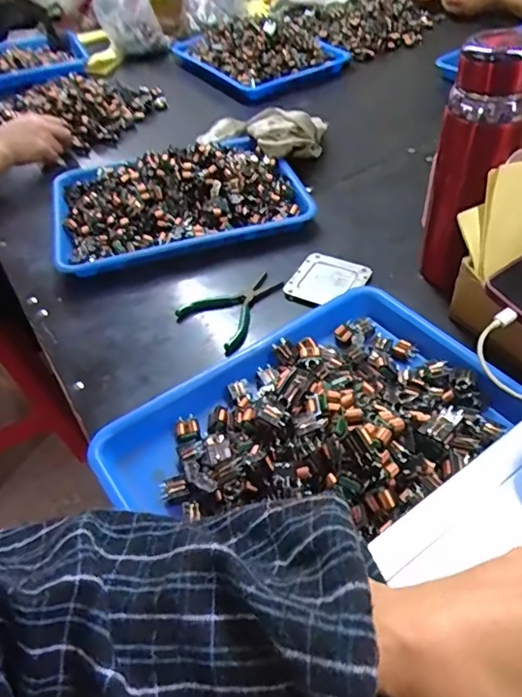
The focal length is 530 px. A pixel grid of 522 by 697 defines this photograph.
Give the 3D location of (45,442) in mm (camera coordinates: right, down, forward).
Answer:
(-532, 231, 1300)

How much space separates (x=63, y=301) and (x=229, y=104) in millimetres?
605

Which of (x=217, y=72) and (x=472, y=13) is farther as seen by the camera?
(x=472, y=13)

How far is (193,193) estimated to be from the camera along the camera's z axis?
688 mm

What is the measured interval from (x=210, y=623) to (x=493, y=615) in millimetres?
103

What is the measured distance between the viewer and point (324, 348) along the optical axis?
523 mm

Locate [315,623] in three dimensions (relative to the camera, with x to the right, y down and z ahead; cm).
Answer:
(1.8, 9.3, 17.9)

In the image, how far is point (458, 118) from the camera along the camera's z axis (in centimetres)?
48.1

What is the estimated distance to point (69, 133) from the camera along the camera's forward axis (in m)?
0.926

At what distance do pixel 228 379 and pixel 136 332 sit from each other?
0.152 meters

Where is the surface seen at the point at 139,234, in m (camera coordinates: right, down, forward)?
(-0.152, -0.143, 0.660)

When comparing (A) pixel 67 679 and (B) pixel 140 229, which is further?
(B) pixel 140 229

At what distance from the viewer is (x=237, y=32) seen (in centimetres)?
105.9

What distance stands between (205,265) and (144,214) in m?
0.104

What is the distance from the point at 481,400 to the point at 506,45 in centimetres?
30.7

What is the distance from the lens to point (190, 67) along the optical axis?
1.133 metres

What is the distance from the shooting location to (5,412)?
138.4cm

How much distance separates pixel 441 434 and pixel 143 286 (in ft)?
1.307

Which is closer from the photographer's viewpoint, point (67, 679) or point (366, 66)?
point (67, 679)

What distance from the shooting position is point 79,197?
0.741 m

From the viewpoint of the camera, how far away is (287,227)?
68.0 centimetres

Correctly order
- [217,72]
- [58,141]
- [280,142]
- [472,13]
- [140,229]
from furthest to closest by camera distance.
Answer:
1. [472,13]
2. [217,72]
3. [58,141]
4. [280,142]
5. [140,229]

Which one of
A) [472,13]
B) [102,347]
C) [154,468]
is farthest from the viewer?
[472,13]
